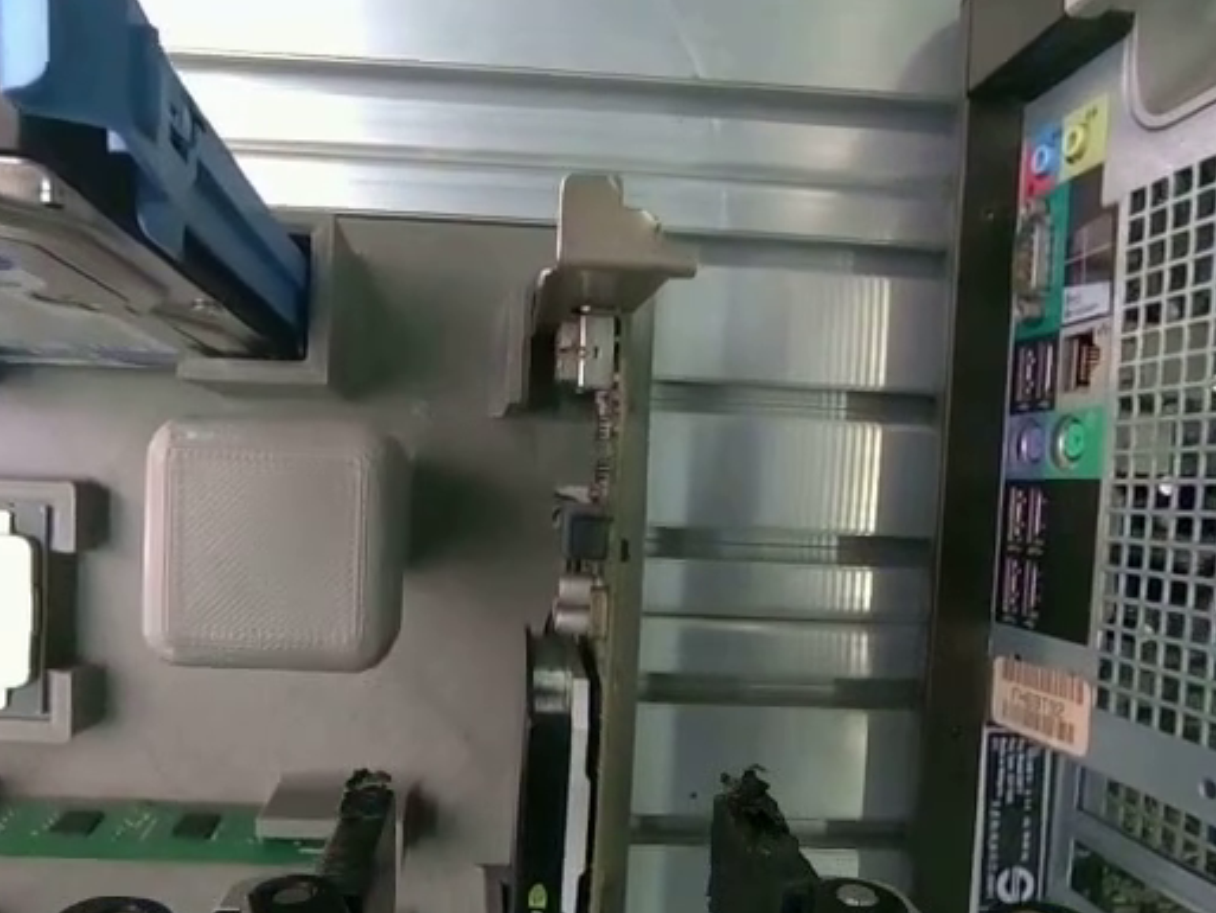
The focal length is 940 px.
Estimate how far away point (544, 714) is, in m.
0.175
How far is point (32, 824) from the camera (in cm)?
23.0
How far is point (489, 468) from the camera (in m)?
0.246
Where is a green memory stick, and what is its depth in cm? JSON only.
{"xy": [67, 828], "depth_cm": 22.9}
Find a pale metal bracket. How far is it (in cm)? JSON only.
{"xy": [608, 259], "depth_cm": 12.5}
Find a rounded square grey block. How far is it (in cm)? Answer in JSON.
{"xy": [273, 544], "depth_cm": 10.6}
